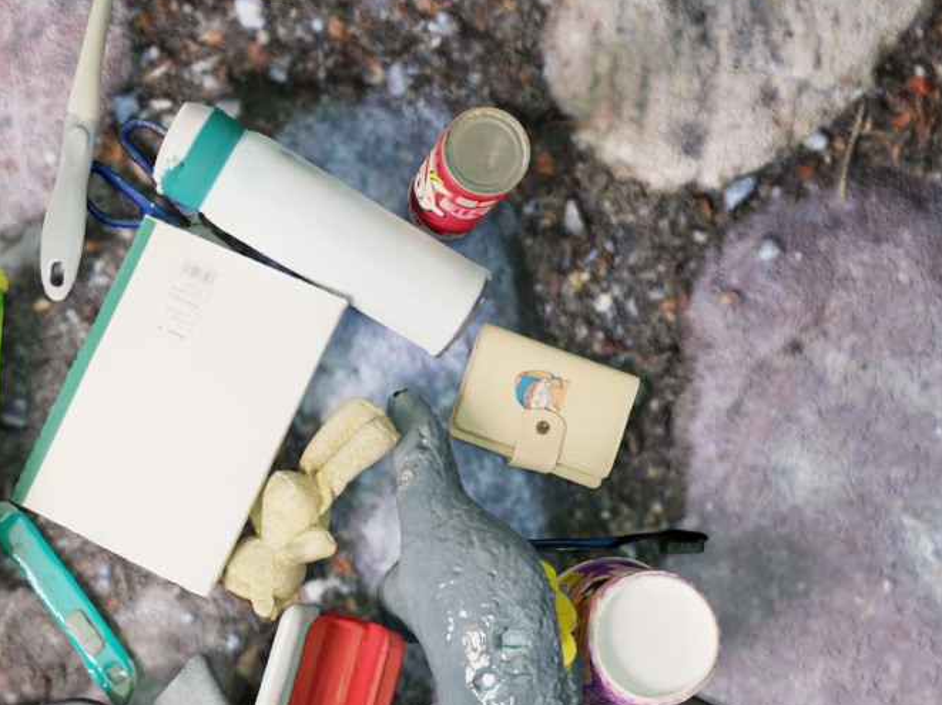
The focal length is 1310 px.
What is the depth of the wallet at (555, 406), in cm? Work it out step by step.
Opposite edges: (461, 382), (622, 440)
Actual span across the view ≈ 11.6 cm
Span in pixels = √((622 - 461)² + (440 - 382)²) = 171 px
Depth = focal length · actual span / span in pixels = 1310 · 11.6 / 171 = 88.9 cm
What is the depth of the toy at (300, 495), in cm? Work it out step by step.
Opposite edges: (373, 402), (253, 610)
Actual span across the view ≈ 15.5 cm
Span in pixels = √((373 - 253)² + (610 - 402)²) = 240 px
Depth = focal length · actual span / span in pixels = 1310 · 15.5 / 240 = 84.6 cm
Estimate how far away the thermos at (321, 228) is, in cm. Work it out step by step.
Opposite edges: (164, 132), (470, 317)
Actual span across the view ≈ 23.0 cm
Span in pixels = √((470 - 164)² + (317 - 132)²) = 358 px
Depth = focal length · actual span / span in pixels = 1310 · 23.0 / 358 = 84.2 cm
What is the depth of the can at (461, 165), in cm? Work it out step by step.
Opposite edges: (509, 113), (428, 232)
Actual span across the view ≈ 9.1 cm
Span in pixels = √((509 - 428)² + (232 - 113)²) = 144 px
Depth = focal length · actual span / span in pixels = 1310 · 9.1 / 144 = 82.8 cm
